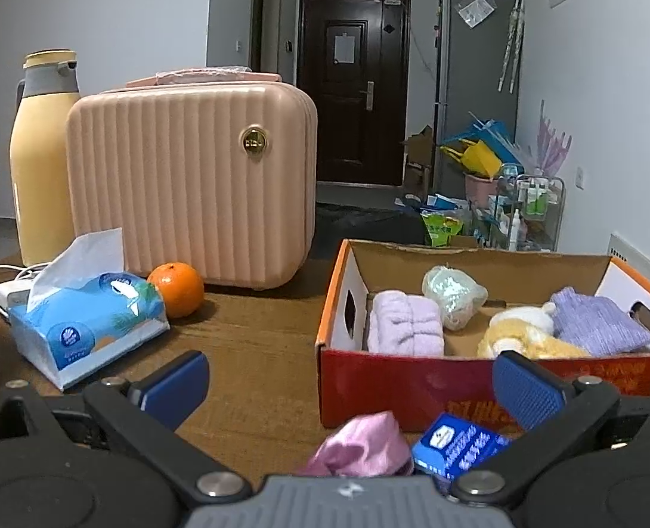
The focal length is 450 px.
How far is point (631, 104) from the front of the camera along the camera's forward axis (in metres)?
1.183

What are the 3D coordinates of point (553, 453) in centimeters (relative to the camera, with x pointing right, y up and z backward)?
(3.9, -3.4, -6.6)

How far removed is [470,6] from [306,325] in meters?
2.855

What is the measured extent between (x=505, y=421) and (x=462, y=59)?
2.870 metres

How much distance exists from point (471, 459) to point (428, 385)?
2.32 inches

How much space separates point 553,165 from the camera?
197.5 centimetres

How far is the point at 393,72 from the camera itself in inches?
170.92

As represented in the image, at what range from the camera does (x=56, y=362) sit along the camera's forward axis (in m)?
0.308

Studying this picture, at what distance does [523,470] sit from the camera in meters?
0.063

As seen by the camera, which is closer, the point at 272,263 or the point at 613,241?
the point at 272,263

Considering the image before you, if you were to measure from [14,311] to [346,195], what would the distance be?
419.0 cm

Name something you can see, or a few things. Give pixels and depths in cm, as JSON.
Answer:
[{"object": "orange cardboard box", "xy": [415, 384], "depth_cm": 28.2}, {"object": "pink satin scrunchie", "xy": [361, 446], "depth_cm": 22.3}, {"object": "tissue pack", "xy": [87, 324], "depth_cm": 33.7}, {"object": "lilac towel", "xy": [404, 324], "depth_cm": 36.0}, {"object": "yellow flask", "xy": [42, 157], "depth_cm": 50.2}, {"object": "blue packet", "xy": [457, 446], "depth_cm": 25.2}]

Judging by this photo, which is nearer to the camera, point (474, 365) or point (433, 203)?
point (474, 365)

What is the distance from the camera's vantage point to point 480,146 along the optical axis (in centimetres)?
247.5

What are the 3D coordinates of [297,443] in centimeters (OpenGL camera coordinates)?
(-2.0, -12.6, -29.5)

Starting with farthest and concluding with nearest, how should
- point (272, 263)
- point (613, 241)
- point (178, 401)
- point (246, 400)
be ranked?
point (613, 241) → point (272, 263) → point (246, 400) → point (178, 401)

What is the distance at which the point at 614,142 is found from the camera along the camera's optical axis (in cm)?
133.4

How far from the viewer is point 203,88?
1.429 feet
